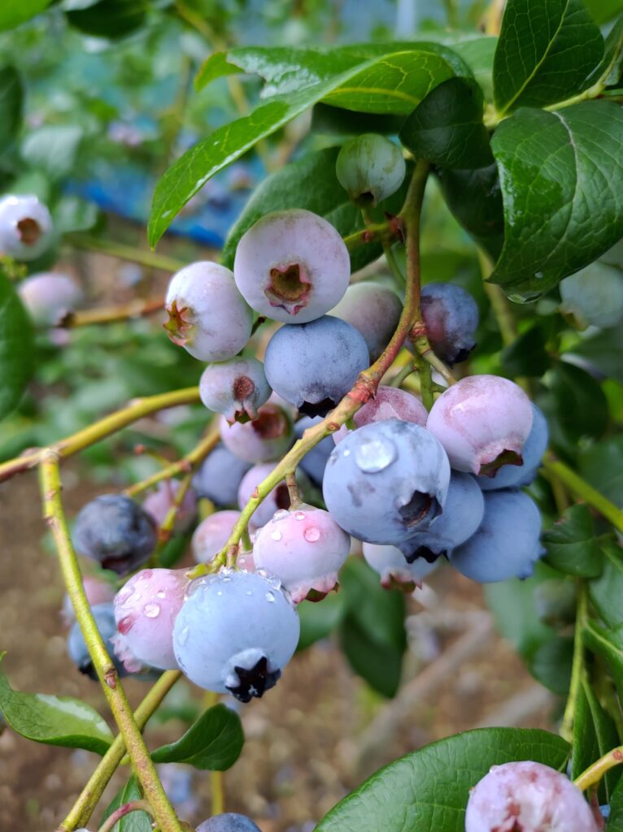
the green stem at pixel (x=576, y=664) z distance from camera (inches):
7.3
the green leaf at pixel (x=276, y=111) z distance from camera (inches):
5.8
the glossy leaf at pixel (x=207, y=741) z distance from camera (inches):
6.9
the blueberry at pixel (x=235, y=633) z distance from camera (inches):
5.6
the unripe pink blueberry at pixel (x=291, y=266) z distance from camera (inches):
6.2
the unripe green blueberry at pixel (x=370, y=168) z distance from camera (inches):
6.9
